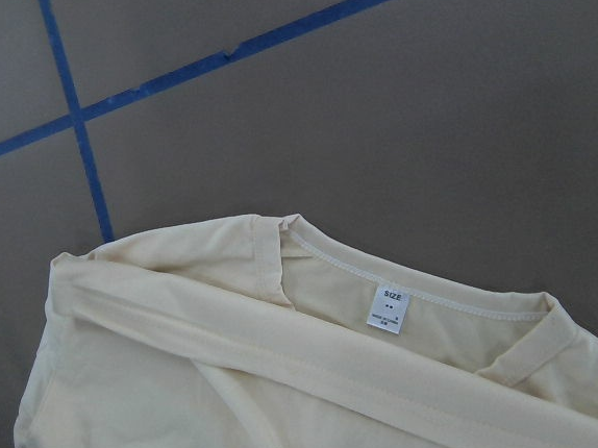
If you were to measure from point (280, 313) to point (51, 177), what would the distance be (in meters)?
0.205

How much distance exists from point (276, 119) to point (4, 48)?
0.764 feet

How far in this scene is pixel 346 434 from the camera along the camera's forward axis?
12.21 inches

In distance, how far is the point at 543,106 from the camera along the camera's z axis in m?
0.272

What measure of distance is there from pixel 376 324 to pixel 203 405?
0.438ft

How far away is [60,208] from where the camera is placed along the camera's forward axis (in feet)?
1.186

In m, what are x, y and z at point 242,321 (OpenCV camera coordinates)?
(-0.037, 0.064, 0.315)

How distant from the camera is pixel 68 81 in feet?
1.160

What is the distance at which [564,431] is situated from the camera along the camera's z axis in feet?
0.880

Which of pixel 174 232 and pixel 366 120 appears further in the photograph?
pixel 174 232

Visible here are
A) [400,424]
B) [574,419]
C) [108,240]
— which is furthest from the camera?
[108,240]

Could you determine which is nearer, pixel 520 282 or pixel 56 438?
pixel 520 282

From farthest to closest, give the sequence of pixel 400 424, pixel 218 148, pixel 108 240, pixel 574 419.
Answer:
pixel 108 240, pixel 218 148, pixel 400 424, pixel 574 419

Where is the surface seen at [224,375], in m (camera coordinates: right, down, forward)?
(-0.050, 0.103, 0.326)

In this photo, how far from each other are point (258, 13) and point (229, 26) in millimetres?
21

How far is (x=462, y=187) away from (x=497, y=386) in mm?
116

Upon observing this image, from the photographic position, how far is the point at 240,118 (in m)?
0.317

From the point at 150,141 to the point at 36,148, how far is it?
0.099m

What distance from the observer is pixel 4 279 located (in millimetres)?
383

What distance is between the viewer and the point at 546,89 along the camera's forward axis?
27.1 cm

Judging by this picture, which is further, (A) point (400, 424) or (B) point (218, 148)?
(B) point (218, 148)

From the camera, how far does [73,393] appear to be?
35.8cm

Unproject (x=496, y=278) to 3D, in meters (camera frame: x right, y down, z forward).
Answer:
(0.117, 0.032, 0.287)
